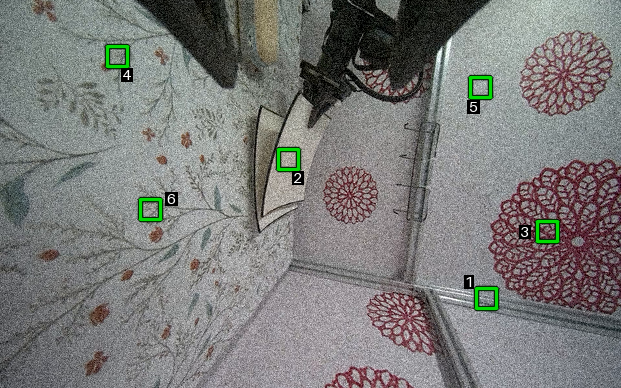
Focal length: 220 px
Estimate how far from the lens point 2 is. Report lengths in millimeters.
446
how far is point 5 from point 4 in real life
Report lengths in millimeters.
708
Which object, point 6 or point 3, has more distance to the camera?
point 3
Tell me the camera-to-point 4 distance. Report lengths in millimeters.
181
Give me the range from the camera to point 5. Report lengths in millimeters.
547
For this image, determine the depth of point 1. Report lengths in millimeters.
600
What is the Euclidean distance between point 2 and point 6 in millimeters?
267
